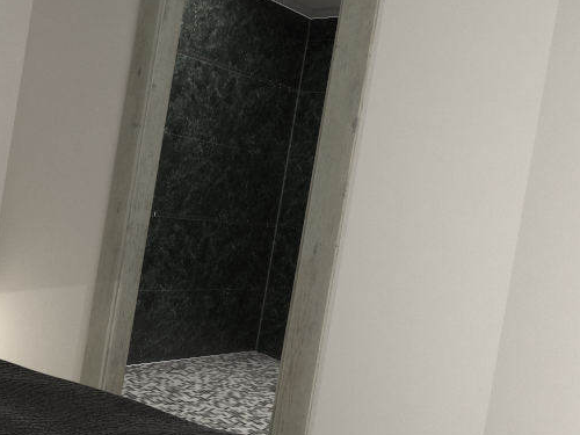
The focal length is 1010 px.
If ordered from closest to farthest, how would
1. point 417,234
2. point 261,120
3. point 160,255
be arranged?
point 417,234 < point 160,255 < point 261,120

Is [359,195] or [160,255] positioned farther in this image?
[160,255]

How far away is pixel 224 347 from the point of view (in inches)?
318

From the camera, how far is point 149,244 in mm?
7049

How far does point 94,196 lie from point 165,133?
68.7 inches

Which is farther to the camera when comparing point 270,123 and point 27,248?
point 270,123

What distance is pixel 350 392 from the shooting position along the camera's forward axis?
4218mm

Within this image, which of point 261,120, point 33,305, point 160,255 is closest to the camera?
point 33,305

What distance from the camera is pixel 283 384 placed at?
4402 mm

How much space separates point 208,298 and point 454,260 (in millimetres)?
3986

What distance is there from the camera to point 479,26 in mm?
4022

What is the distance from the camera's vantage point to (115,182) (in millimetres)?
5216

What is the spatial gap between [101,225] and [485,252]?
2.18 metres

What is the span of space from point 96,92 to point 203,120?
2.01 meters

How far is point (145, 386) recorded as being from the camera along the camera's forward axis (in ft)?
21.3

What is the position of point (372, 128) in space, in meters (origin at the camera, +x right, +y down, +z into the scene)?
(0.35, -0.37, 4.24)

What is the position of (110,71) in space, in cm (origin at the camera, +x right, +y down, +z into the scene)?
(-92, -76, 533)

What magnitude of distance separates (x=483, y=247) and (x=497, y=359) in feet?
1.44

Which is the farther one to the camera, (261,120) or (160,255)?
(261,120)

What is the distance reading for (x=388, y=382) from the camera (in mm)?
4137

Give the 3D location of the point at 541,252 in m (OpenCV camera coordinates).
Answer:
(0.96, 0.13, 3.83)

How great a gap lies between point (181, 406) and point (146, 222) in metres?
1.40

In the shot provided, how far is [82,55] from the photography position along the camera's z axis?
549 centimetres
